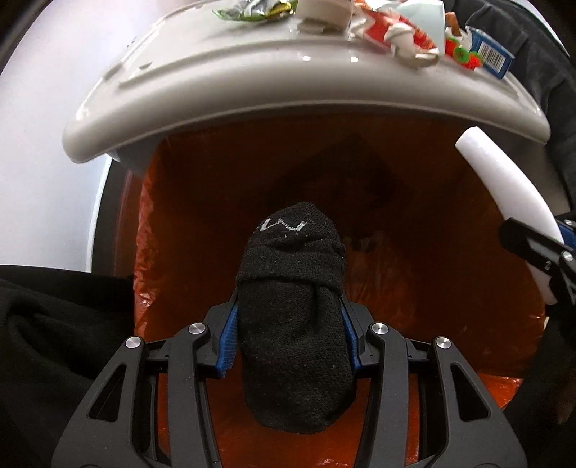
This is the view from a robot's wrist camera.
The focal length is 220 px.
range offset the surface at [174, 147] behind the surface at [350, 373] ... 9.3 centimetres
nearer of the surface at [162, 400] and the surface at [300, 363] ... the surface at [300, 363]
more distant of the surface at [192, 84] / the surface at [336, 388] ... the surface at [192, 84]
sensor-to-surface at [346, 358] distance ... 7.1 centimetres
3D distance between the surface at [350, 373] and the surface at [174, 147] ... 19.8 centimetres
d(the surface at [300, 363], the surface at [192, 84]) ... 16.2 centimetres
